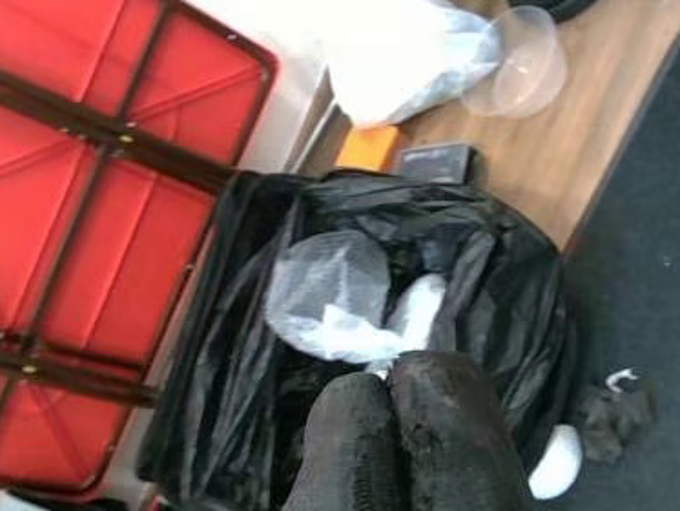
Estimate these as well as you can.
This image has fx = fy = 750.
### Could you check if the spot at pixel column 188, row 57 is closer to the camera than 0.8 m?
[1] No
[2] Yes
1

### How far from the camera would you say the spot at pixel column 427, row 504 is?
[1] 0.041 m
[2] 0.070 m
[3] 0.119 m
[4] 0.024 m
2

### Is the spot at pixel column 126, row 168 out past 0.5 m from the camera?
[1] Yes
[2] No
1

### Distance of the spot at pixel column 292, row 117 from the lens?
[1] 1.397 m
[2] 0.721 m
1

